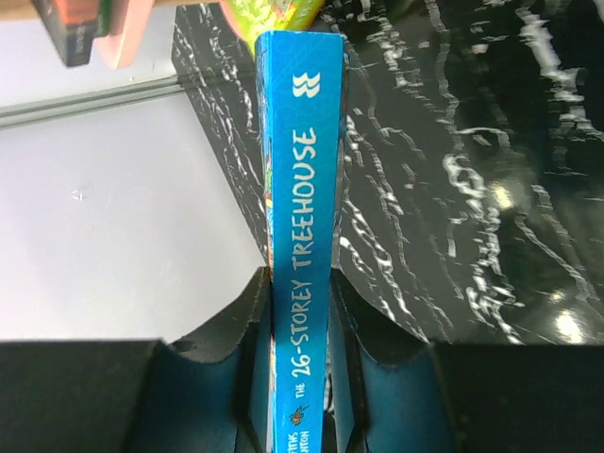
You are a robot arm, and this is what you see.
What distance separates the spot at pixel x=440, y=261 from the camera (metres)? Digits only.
0.364
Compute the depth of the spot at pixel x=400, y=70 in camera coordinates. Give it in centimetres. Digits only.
32.0
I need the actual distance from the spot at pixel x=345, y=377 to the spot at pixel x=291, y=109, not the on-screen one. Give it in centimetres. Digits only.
7.2
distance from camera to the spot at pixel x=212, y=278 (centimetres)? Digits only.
81.8
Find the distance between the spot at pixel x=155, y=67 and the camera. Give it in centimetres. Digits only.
81.9
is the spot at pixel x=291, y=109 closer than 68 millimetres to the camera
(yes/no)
No
